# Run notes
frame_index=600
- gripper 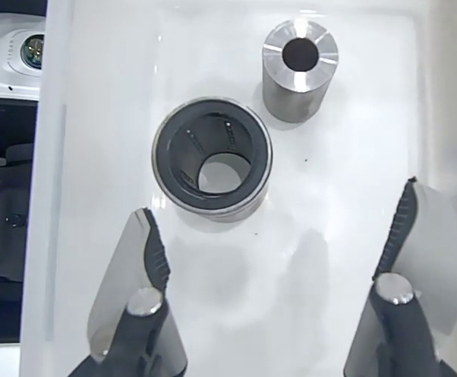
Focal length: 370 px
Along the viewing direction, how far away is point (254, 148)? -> roughly 15.5 centimetres
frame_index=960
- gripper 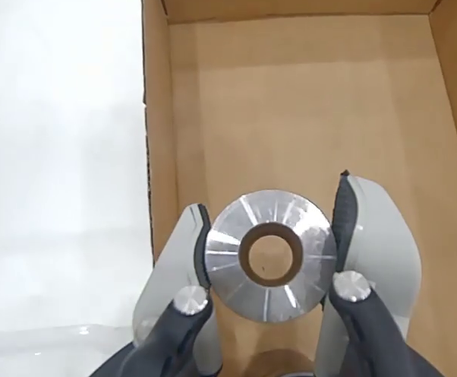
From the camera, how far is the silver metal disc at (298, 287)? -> roughly 10.7 centimetres
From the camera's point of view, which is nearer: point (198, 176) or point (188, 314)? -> point (188, 314)
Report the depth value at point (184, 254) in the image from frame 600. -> roughly 22.1 centimetres
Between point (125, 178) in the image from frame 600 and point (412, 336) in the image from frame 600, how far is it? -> roughly 18.8 centimetres
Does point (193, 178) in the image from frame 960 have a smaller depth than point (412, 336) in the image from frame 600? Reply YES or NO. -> NO
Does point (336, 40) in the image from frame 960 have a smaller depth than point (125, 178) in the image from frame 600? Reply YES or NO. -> NO
